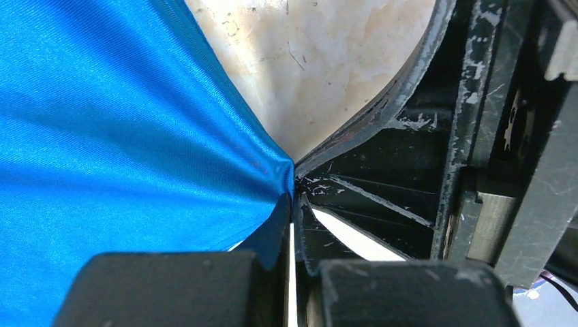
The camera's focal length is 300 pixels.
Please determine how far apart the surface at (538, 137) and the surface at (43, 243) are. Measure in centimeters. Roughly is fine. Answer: The direct distance between the surface at (538, 137) and the surface at (43, 243) works out to 19 cm.
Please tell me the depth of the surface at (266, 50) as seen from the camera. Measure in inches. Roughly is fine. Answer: Seen from the camera, the surface at (266, 50) lies at a depth of 5 in.
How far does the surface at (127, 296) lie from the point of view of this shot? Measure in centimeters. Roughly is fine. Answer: The surface at (127, 296) has a depth from the camera of 3 cm.
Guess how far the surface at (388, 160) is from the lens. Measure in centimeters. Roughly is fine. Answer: From the lens, the surface at (388, 160) is about 11 cm away.
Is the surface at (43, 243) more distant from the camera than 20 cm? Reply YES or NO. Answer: NO
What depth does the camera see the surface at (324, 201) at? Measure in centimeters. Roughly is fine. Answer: Relative to the camera, the surface at (324, 201) sits at a depth of 14 cm.
